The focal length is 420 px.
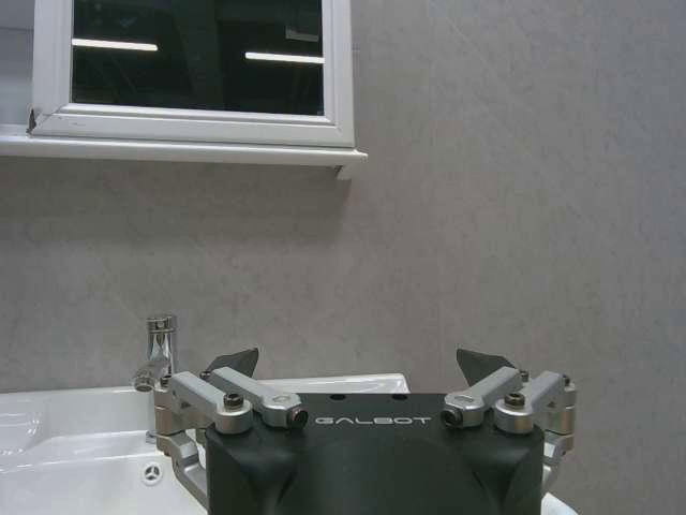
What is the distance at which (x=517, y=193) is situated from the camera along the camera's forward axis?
0.85m

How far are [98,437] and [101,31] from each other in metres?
0.63

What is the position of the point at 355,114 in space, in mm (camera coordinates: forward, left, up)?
(800, -32, 282)

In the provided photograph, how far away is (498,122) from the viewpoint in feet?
2.79

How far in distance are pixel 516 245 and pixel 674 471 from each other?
0.57 metres

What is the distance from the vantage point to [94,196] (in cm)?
70.7

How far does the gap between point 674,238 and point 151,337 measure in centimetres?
106.2

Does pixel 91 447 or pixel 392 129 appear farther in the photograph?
pixel 392 129

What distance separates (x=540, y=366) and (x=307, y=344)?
0.47 metres

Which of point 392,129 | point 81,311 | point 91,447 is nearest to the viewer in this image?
point 91,447

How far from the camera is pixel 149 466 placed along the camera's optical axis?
578 millimetres

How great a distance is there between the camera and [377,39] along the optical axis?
0.82 m

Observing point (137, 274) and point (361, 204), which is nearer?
point (137, 274)

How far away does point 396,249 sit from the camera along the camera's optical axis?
0.80 metres

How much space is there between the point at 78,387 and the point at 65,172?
1.190 feet

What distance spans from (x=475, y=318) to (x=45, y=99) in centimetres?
80.5

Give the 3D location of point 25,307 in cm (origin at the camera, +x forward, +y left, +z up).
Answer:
(67.5, 51.4, -7.6)

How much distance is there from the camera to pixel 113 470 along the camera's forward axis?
0.57 m

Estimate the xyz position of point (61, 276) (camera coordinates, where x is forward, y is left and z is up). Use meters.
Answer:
(0.689, 0.462, -0.026)

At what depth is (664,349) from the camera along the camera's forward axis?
873 millimetres

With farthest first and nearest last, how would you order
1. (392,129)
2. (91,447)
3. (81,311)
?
(392,129)
(81,311)
(91,447)

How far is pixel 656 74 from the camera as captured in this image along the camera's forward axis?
3.037ft

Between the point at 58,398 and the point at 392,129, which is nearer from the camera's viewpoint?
the point at 58,398
